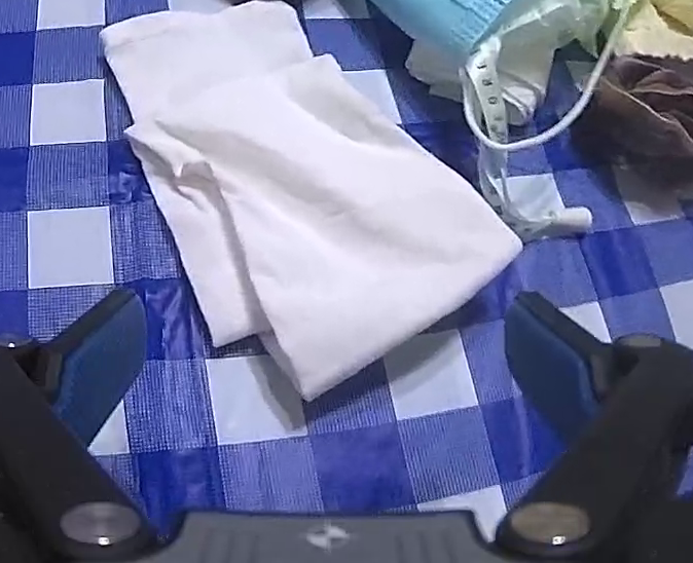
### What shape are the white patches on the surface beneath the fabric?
Roughly square

### What's the depth of the spot at pixel (281, 355) in this frame? (Unit: mm) Number only.
220

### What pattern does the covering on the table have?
It has a blue and white checkered pattern.

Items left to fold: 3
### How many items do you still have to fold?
I still have 3 items to fold.

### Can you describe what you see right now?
I see a folded white fabric item lying between my open gripper fingers on a checkered blue and white surface, with a light blue item, a white cord and some brown fabric behind it.

### depth of the white cloth located at (306, 186)
(Unit: mm) Number only.
243

### Which of the spot at pixel (568, 382) or the purple-brown scrunchie located at (656, 124) is the shorter distance from the camera?
spot at pixel (568, 382)

